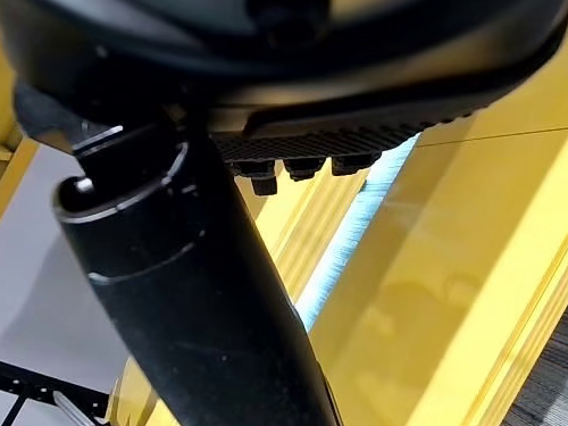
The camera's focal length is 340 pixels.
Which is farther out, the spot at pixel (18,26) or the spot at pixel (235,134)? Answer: the spot at pixel (235,134)
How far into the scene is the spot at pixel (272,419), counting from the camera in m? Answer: roughly 0.069 meters
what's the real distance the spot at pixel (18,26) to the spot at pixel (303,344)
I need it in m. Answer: roughly 0.073 meters
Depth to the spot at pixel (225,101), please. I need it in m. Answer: roughly 0.059 meters
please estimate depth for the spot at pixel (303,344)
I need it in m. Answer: roughly 0.073 meters
